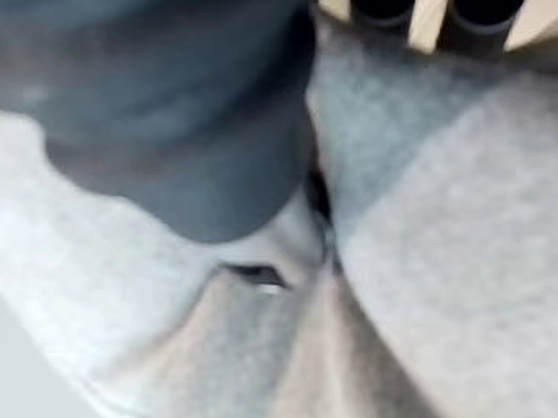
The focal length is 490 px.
| the grey cushion at pixel x=518, y=344 camera depth (centimeters) | 8.2 |
| camera depth of the spot at pixel x=283, y=279 (centimeters) | 11.0 |
| depth at the spot at pixel x=244, y=245 (centimeters) | 10.1 |
